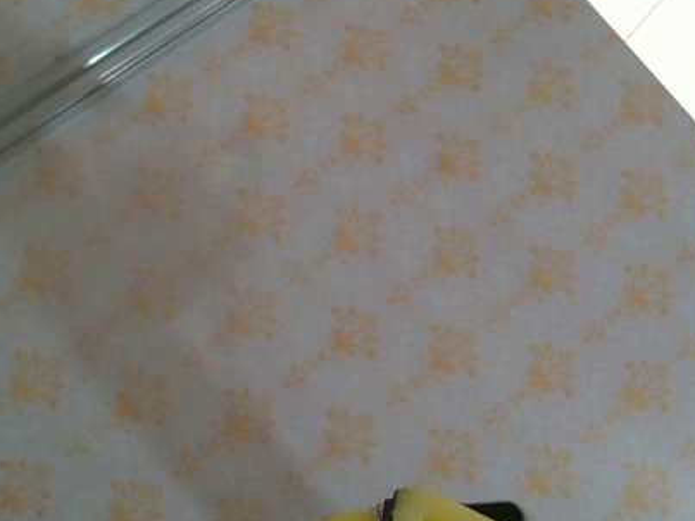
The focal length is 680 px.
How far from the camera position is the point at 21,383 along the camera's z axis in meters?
0.60

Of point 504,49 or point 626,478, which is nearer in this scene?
point 626,478

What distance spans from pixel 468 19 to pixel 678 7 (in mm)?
1639

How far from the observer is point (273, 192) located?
0.65 m

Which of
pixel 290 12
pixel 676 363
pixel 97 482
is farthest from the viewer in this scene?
pixel 290 12

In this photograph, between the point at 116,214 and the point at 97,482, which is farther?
the point at 116,214

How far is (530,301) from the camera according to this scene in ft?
2.09

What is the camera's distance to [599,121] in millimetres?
670

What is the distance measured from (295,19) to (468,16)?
0.568 feet

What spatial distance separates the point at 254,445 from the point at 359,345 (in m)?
0.13

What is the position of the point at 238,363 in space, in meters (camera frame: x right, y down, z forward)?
(-0.097, 0.093, 0.615)

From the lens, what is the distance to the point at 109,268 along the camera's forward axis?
623 millimetres

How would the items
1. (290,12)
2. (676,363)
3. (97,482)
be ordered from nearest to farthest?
(97,482) → (676,363) → (290,12)

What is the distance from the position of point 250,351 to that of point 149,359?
3.55 inches

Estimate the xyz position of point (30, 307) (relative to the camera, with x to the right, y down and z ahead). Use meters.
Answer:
(-0.281, 0.042, 0.612)

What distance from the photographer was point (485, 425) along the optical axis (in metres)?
0.62

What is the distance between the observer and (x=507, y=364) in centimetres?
62.7

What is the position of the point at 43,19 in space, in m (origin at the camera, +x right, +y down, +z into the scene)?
(-0.246, -0.195, 0.565)

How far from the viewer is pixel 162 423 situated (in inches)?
23.70

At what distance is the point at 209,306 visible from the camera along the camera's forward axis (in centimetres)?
62.3

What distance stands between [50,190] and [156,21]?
183 mm

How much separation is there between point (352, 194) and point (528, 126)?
0.19 meters

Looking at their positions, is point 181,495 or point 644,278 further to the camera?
point 644,278
